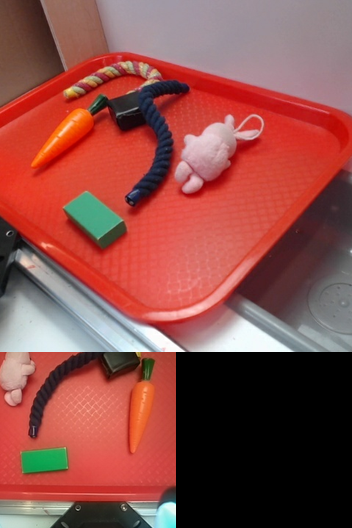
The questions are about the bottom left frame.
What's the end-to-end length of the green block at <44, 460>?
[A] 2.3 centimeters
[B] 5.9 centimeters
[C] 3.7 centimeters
[B] 5.9 centimeters
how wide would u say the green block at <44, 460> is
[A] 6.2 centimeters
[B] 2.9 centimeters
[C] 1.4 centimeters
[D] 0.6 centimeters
[B] 2.9 centimeters
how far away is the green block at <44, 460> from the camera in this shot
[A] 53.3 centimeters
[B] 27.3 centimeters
[B] 27.3 centimeters
